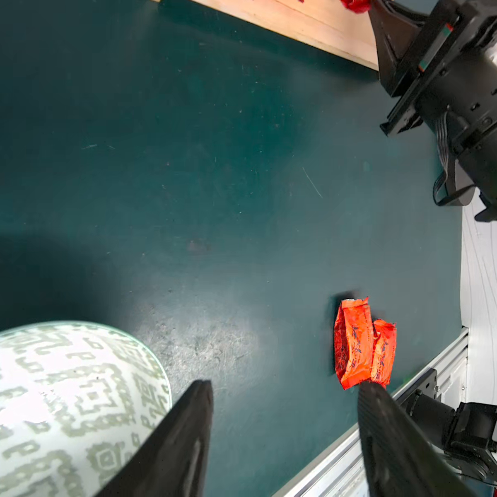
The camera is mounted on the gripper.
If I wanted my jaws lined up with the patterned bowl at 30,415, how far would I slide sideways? 14.5 centimetres left.
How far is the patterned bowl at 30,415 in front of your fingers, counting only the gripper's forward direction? 3.6 centimetres.
